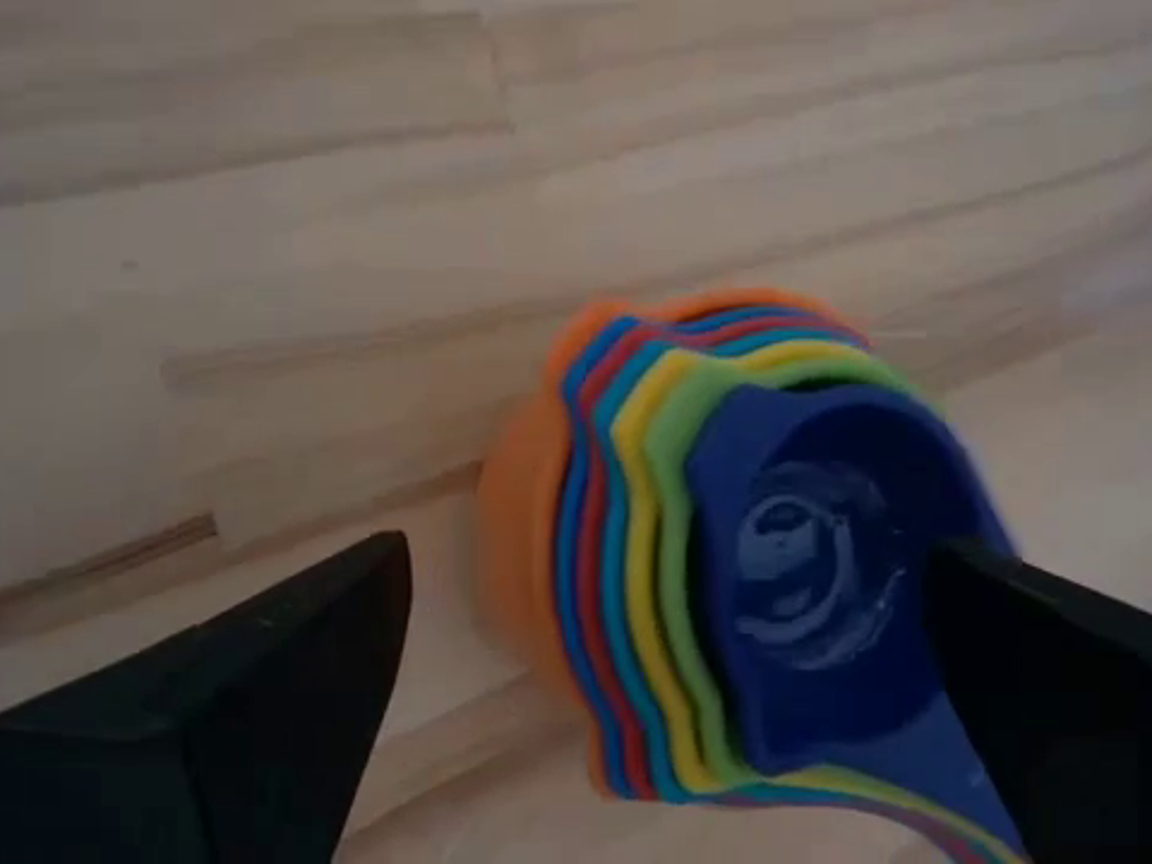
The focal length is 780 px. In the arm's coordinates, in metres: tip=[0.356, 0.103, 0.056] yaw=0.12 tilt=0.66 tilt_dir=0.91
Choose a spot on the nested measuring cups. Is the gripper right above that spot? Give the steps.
Nested measuring cups: at (757, 577)
Going straight down, the gripper lands at: (677, 575)
Gap right in the image ≈ 0.018 m
Gap up in the image ≈ -0.002 m
Image right, in the arm's axes = (cos(yaw), sin(yaw)) = (cos(0.12), sin(0.12)) = (0.993, 0.120)
Image up, in the arm's axes = (-sin(yaw), cos(yaw)) = (-0.120, 0.993)
Move = gap right · image right + gap up · image up = 0.018 · (0.993, 0.120) + (-0.002) · (-0.120, 0.993) = (0.018, 0.000) m
New position = tip + move = (0.356, 0.103) + (0.018, 0.000) = (0.374, 0.103) m
Distance to move = √(0.018² + 0.000²) = 0.018 m
Lined up (within 0.02 m)? 0.018 < 0.02, so yes
